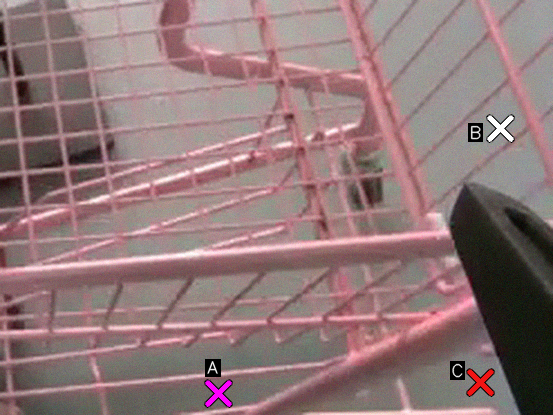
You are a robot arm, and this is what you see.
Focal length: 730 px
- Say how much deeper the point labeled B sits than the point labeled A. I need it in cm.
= 26
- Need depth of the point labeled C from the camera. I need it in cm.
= 102
